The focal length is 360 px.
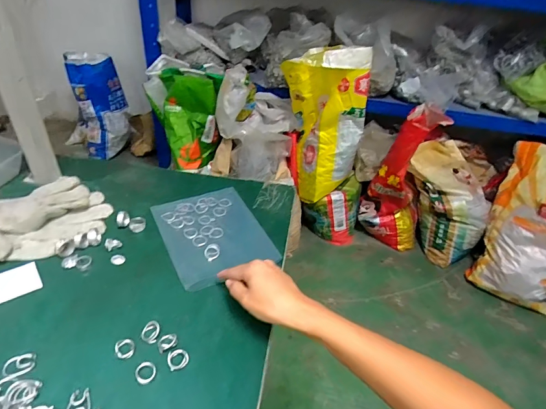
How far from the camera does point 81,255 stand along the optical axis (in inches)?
20.32

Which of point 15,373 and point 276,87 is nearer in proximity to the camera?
point 15,373

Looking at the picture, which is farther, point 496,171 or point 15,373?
point 496,171

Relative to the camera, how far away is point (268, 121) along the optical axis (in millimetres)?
1595

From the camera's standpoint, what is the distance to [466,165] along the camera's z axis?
176.3 centimetres

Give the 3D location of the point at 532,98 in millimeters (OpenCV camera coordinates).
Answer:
(1194, -490, 1671)

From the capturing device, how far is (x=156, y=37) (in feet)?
5.259

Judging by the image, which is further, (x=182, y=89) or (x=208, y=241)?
(x=182, y=89)

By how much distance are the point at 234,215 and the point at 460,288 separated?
1.323 metres

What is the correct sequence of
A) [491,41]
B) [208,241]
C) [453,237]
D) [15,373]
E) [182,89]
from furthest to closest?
[491,41]
[453,237]
[182,89]
[208,241]
[15,373]

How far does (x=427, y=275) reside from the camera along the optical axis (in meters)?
1.618

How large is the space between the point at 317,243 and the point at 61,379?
4.419 feet

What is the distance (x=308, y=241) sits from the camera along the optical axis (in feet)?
5.518

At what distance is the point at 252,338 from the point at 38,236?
359mm

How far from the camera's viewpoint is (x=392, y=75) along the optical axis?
1.638m

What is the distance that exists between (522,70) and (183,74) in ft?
5.126

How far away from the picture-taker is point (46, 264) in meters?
0.504

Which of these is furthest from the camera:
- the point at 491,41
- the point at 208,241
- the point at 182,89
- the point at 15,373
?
the point at 491,41

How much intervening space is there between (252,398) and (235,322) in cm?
9.2

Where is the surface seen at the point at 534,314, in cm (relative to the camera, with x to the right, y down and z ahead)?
(104.8, 44.0, 145.5)

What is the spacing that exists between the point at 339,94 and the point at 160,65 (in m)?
0.790

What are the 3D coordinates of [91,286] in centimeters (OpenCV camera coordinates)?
(-24.3, 10.9, 48.5)

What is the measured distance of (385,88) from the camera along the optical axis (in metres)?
1.637
